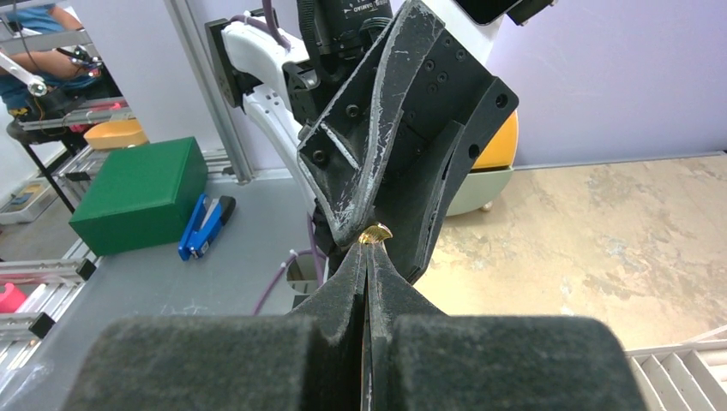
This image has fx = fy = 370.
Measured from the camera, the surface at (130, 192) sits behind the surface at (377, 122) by 48.9 centimeters.
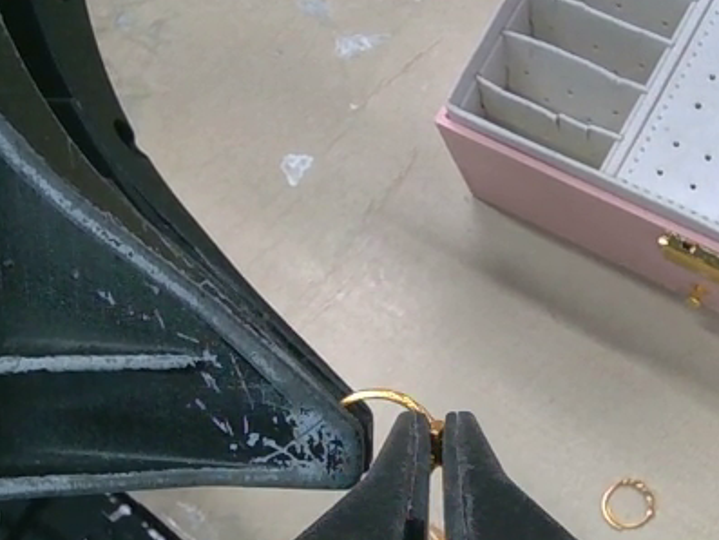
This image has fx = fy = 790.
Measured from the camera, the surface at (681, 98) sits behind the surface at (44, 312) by 13.0 centimeters.
